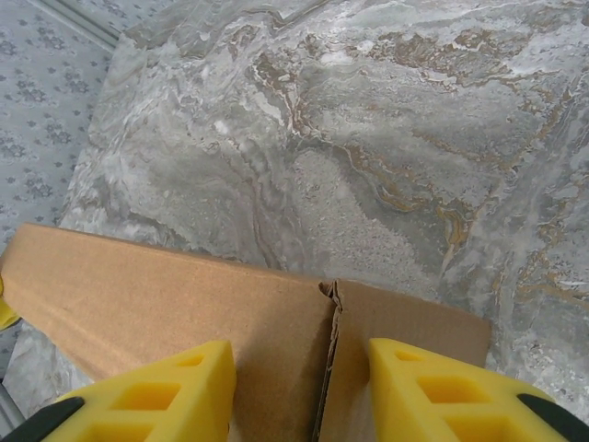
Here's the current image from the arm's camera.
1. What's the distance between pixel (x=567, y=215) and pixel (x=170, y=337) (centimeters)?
20.9
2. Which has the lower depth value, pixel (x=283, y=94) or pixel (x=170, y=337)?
pixel (x=170, y=337)
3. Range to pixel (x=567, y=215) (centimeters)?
19.5
